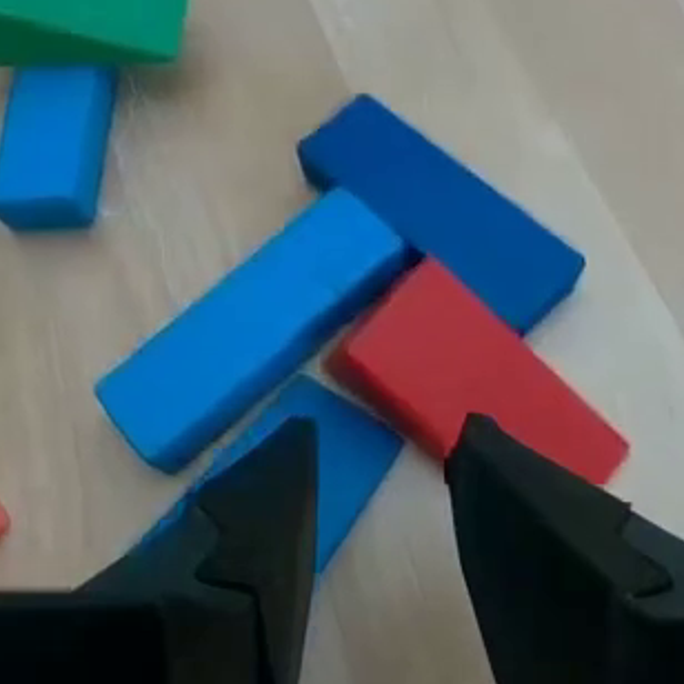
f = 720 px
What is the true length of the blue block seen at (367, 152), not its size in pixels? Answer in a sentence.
It comes to about 7.2 centimetres.
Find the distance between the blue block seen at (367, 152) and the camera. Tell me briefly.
Close to 17.6 centimetres.
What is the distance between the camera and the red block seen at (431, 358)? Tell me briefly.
14.7 centimetres, roughly.
